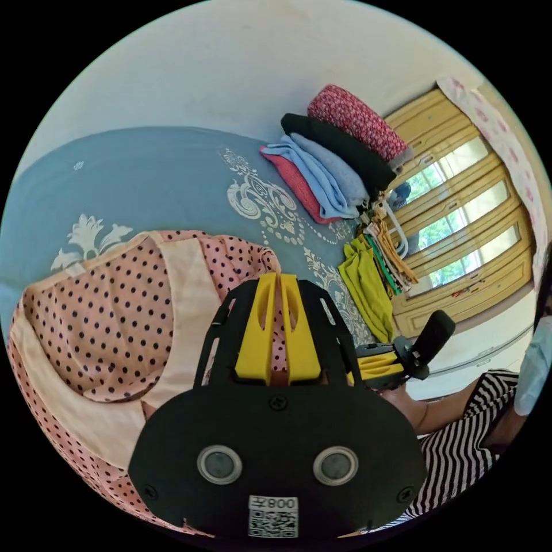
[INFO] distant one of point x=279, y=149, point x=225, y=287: point x=279, y=149
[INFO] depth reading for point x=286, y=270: 0.315 m
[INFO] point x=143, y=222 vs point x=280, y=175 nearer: point x=143, y=222
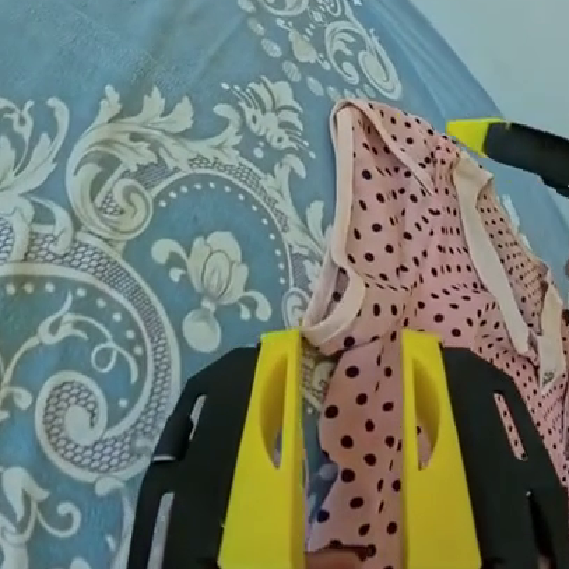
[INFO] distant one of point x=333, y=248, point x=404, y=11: point x=404, y=11
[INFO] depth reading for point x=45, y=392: 0.116 m
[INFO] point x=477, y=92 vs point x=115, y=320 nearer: point x=115, y=320
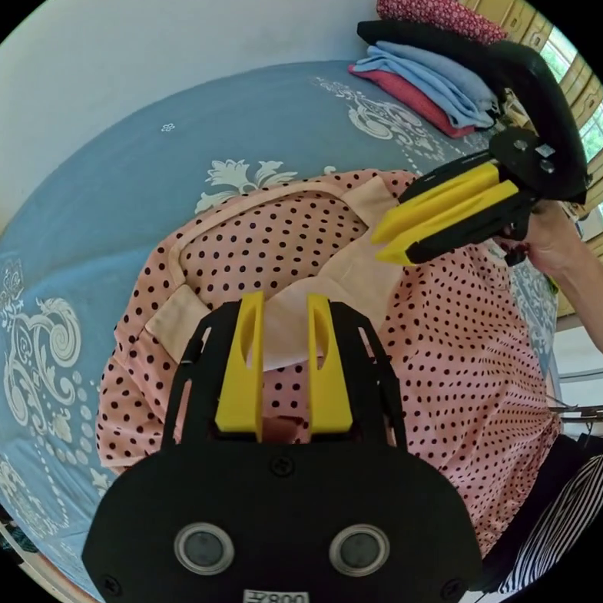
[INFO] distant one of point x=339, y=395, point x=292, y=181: point x=292, y=181
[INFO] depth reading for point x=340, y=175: 0.231 m
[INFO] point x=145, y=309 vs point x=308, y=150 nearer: point x=145, y=309
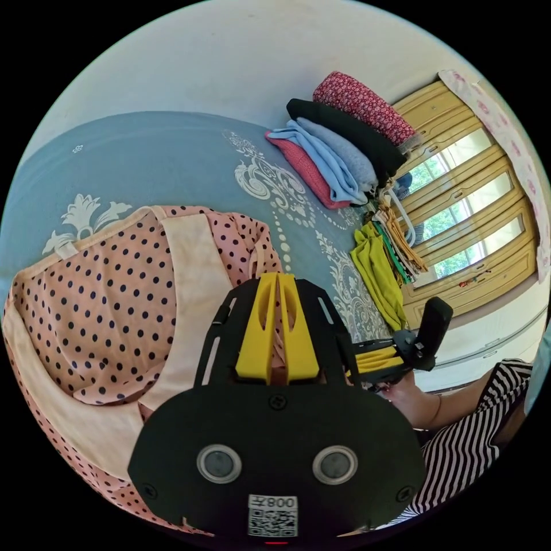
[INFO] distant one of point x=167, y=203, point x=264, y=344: point x=167, y=203
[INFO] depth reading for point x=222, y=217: 0.182 m
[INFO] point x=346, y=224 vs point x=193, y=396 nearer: point x=193, y=396
